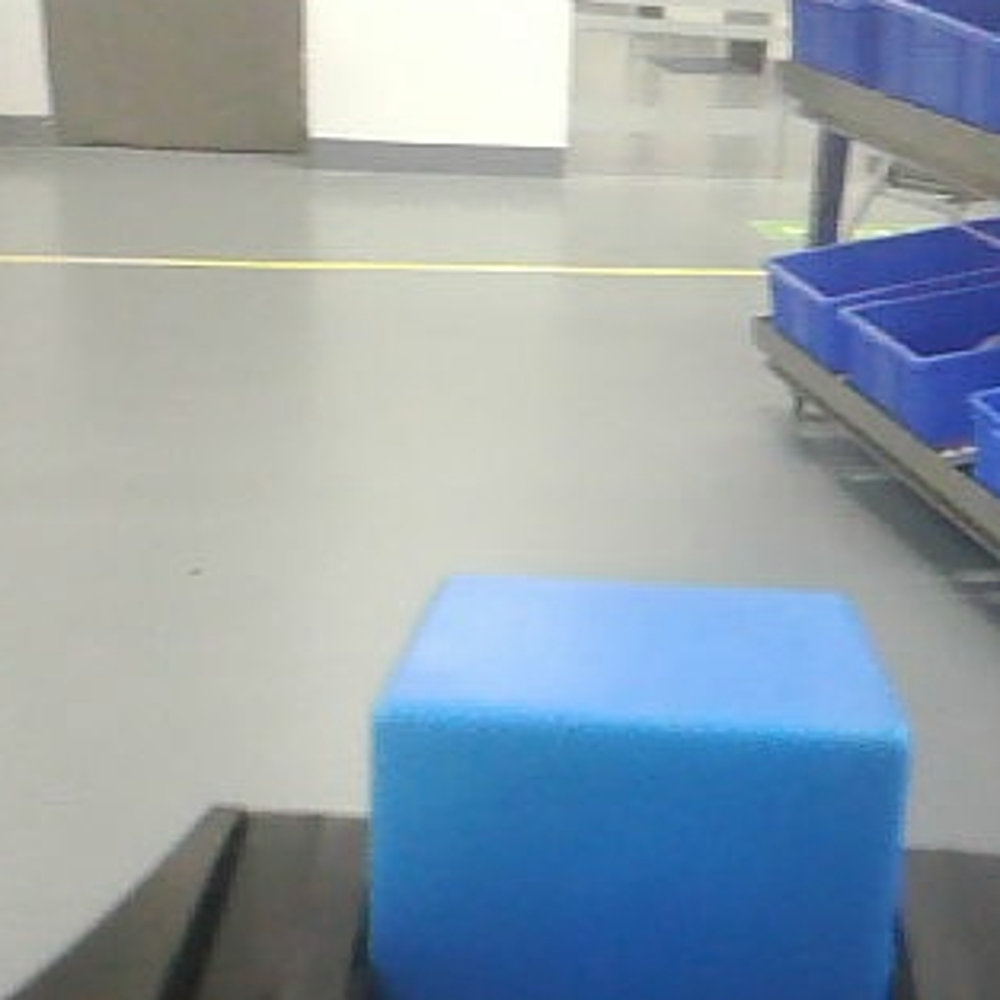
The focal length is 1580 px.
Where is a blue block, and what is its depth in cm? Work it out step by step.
Position in the image: (640, 787)
Edges: (370, 875), (897, 900)
Size in the image = √((897 − 370)² + (900 − 875)²) = 528 px
Physical size ≈ 3.3 cm
Depth = focal length × physical size / size in the image = 1580 × 3.3 / 528 = 9.9 cm
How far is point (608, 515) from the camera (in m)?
2.83
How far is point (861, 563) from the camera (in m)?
2.70
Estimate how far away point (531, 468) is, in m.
3.03
